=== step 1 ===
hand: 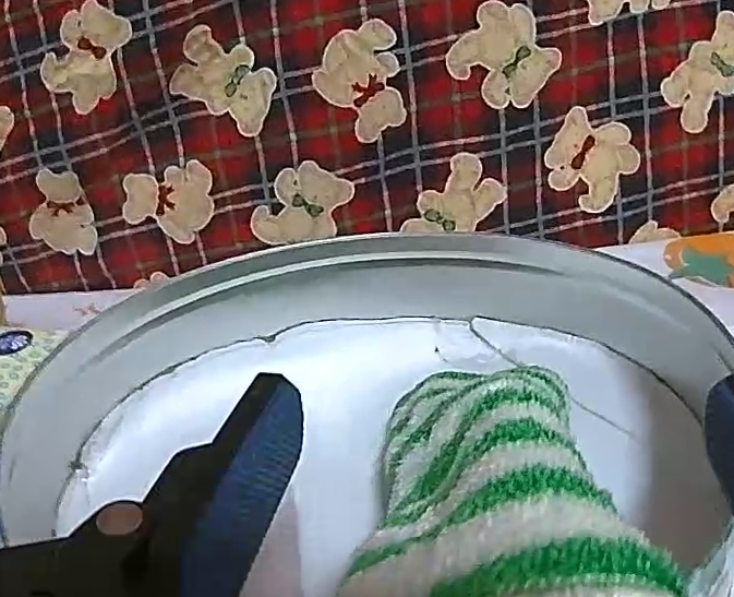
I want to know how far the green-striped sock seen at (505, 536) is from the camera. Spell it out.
Four inches
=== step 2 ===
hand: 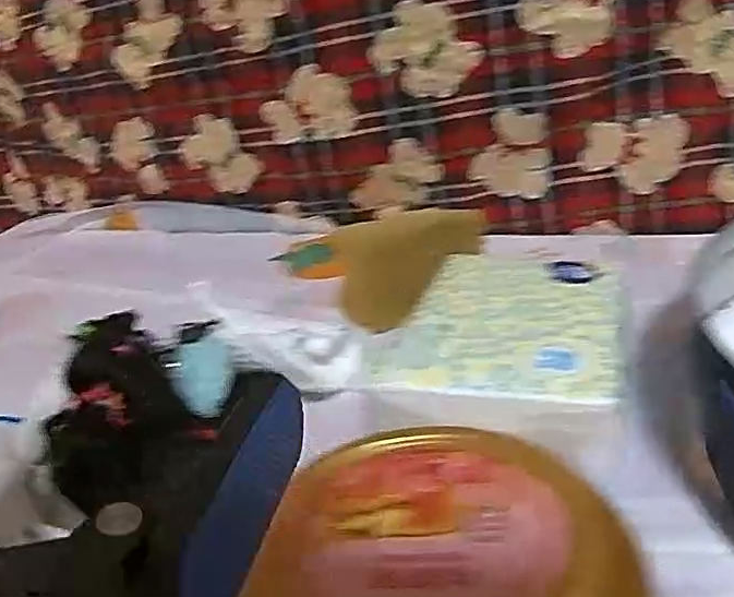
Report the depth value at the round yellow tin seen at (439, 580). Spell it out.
Six inches
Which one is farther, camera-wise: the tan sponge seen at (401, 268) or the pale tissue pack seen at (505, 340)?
The tan sponge
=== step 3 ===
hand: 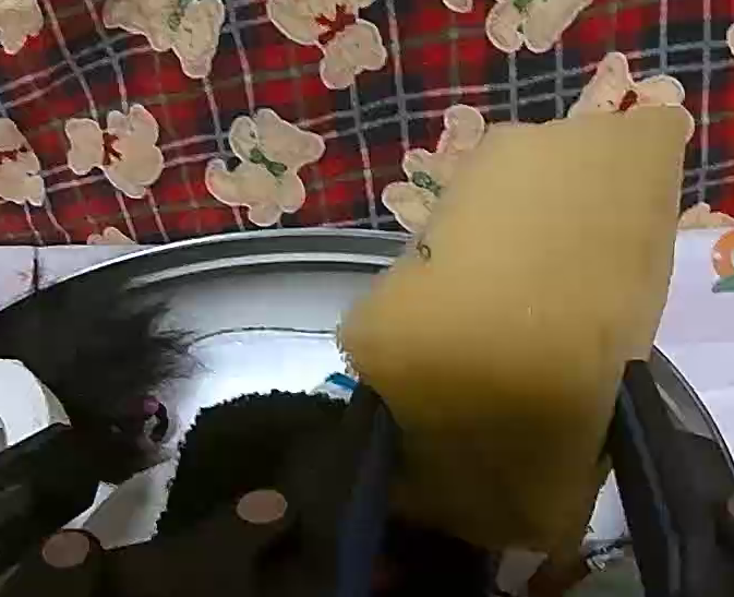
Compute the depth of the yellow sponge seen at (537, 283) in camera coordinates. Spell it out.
Four inches
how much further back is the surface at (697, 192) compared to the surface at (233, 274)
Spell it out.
Three inches
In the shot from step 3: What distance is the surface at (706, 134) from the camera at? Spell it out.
Thirteen inches
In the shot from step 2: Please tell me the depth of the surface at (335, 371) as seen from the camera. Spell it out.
Thirteen inches
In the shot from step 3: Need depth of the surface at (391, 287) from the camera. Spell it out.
Four inches
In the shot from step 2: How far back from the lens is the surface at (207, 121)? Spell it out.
Twenty-one inches
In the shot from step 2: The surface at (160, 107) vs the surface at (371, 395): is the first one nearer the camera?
No
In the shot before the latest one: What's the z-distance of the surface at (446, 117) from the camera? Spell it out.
Eighteen inches
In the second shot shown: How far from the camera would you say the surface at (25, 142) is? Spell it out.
Twenty-six inches
